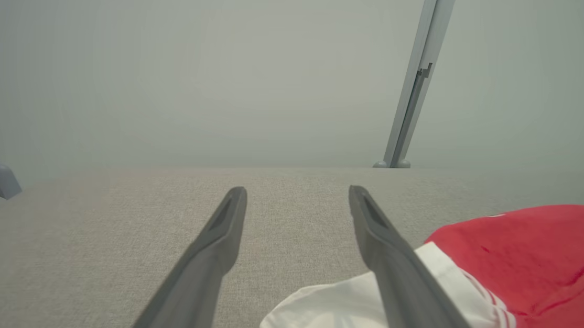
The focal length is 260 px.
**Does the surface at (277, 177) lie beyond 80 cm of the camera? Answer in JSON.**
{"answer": false}

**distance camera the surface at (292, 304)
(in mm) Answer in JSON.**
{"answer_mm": 143}

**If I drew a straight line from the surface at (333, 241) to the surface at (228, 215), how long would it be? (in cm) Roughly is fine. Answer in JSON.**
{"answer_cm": 18}

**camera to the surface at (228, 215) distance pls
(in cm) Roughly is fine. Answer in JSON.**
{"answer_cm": 9}

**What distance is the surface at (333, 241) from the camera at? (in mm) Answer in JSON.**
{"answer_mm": 242}

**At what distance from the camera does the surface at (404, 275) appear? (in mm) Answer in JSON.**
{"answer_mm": 64}

